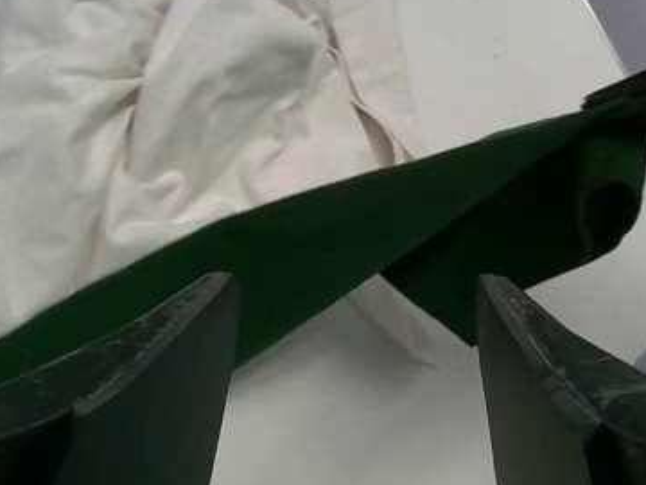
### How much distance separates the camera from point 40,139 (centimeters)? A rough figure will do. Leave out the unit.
35

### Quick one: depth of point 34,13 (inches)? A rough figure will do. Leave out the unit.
14

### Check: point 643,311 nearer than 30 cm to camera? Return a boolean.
False

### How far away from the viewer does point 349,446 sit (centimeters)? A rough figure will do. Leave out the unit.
44

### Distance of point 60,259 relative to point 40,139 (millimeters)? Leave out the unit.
61

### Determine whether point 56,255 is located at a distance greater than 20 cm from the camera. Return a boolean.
True

